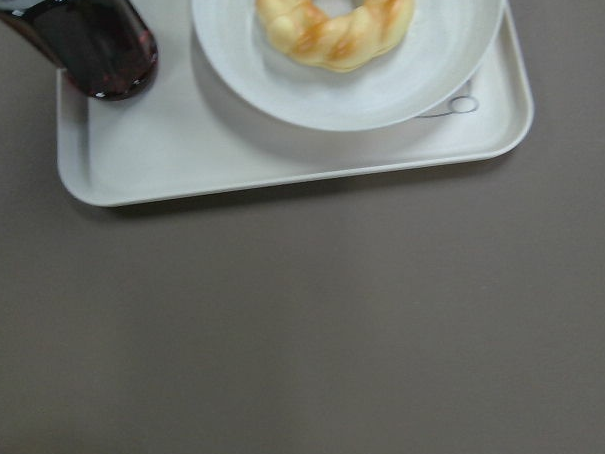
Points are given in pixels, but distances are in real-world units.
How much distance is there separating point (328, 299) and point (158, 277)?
10.8 centimetres

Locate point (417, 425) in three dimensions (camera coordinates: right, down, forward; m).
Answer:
(0.065, 0.113, 0.262)

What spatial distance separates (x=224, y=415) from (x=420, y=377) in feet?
0.38

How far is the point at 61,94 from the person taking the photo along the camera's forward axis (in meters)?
0.31

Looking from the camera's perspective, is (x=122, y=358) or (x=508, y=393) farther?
(x=122, y=358)

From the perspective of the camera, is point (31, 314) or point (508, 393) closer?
point (508, 393)

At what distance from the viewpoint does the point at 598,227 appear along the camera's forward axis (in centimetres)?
27.7

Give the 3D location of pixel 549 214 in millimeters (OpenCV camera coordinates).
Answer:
(151, -8, 281)

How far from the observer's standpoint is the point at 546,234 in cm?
27.8

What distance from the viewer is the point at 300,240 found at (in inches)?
11.40

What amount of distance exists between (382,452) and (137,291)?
6.90 inches

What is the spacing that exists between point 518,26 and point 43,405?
1.277ft

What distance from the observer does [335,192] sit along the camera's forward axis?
0.965 ft

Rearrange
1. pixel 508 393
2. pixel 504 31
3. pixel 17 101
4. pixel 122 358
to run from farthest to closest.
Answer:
pixel 17 101
pixel 504 31
pixel 122 358
pixel 508 393

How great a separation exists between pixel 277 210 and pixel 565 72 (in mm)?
208

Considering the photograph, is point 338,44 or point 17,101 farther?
point 17,101

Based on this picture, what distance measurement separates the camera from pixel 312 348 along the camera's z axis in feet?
0.91

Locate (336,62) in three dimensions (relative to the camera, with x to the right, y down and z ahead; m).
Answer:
(0.021, -0.102, 0.287)

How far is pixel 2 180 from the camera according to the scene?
31.5 cm

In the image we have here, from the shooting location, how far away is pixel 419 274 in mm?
279

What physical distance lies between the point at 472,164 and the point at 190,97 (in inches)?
7.50

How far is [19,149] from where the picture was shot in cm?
31.9

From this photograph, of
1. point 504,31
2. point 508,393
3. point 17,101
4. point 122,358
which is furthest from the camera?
point 17,101
